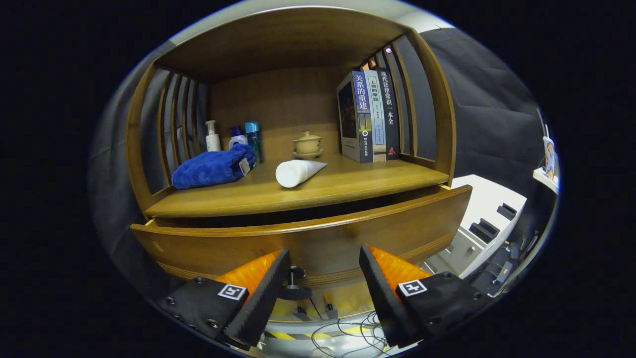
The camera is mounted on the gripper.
<question>What's the camera's distance to the countertop @ x=348, y=186?</question>
<answer>219 millimetres</answer>
<question>Which of the blue rolled towel @ x=213, y=168 and the white tube @ x=297, y=172 is at the greater distance from the camera?</question>
<answer>the blue rolled towel</answer>
<question>What distance is the saucer @ x=308, y=156 from the camera at?</question>
<answer>436 millimetres</answer>
<question>Which of the spot at pixel x=378, y=120 and the spot at pixel x=316, y=148 is at the greater distance from the camera?</question>
<answer>the spot at pixel x=316, y=148</answer>
<question>Determine whether the spot at pixel x=250, y=204 is positioned farther from the camera than the spot at pixel x=388, y=181. Yes or no?</question>
<answer>no</answer>
<question>Report the depth value at the spot at pixel x=409, y=100.</question>
<answer>261 millimetres</answer>
<question>Of the two, the spot at pixel x=400, y=90 and the spot at pixel x=206, y=216, which one is farther back?</question>
<answer>the spot at pixel x=400, y=90</answer>
<question>how far is the saucer @ x=308, y=156 from the spot at pixel x=250, y=204 in real life</question>
<answer>280 millimetres</answer>
